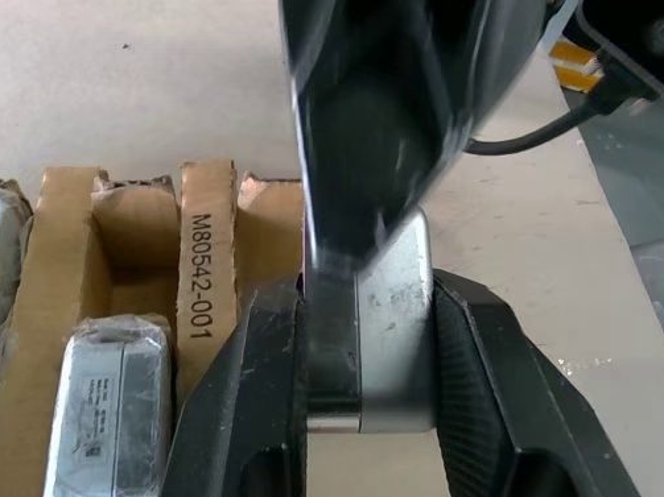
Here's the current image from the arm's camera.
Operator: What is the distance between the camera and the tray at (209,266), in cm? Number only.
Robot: 16
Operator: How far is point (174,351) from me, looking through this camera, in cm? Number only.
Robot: 14
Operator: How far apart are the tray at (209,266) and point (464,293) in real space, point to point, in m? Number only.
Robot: 0.09
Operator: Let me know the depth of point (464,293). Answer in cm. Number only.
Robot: 8
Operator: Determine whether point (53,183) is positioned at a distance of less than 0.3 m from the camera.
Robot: yes
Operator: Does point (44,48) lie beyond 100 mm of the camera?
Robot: yes
